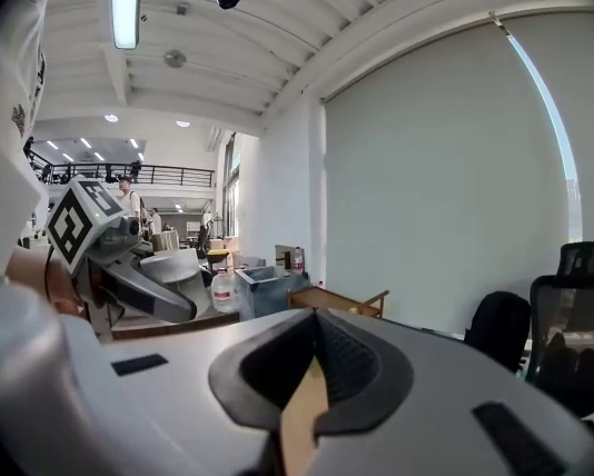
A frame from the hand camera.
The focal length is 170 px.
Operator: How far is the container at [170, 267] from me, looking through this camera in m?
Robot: 0.15 m
